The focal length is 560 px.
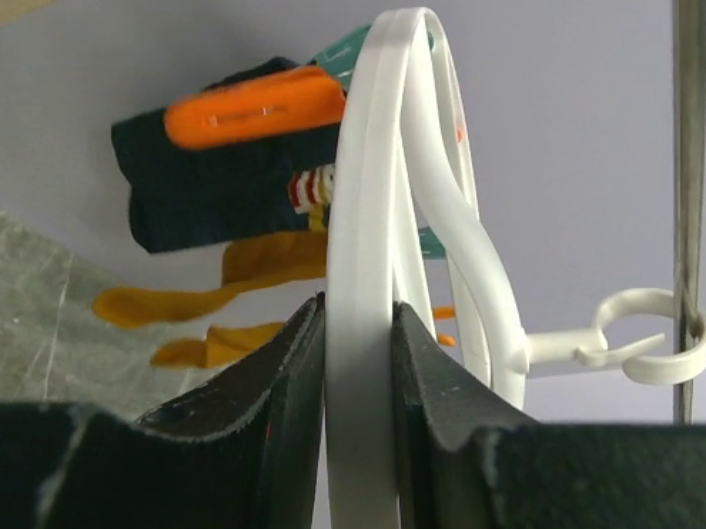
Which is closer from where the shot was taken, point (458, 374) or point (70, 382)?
point (458, 374)

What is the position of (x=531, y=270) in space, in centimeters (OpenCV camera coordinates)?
(21.8, 0.7, 67.2)

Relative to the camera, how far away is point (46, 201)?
56.1 centimetres

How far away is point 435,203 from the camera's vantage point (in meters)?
0.216

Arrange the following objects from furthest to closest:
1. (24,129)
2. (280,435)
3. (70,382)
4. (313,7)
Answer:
(70,382), (24,129), (313,7), (280,435)

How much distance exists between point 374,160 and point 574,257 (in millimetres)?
562

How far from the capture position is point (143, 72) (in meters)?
0.427

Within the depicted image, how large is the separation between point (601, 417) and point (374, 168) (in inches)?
34.88

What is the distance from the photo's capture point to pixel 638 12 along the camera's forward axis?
1.222 ft

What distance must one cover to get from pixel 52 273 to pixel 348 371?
0.570 metres

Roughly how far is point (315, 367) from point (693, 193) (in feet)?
0.533

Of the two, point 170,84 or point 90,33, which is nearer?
point 90,33

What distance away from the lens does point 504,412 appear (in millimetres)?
78

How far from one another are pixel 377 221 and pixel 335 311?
0.080 ft

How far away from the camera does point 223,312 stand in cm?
77.8

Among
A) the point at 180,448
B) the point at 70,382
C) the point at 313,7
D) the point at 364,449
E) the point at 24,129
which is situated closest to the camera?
the point at 180,448

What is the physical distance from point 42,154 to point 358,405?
0.489 m

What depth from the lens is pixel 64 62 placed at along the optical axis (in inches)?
16.55

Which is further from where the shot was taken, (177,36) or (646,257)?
(646,257)

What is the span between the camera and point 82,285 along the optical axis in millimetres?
633

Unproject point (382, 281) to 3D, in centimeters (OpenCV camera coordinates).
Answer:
(0.7, 0.4, 13.1)

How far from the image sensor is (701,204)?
0.199 metres

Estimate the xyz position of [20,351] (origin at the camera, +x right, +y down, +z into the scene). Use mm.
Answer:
(-320, 84, 555)
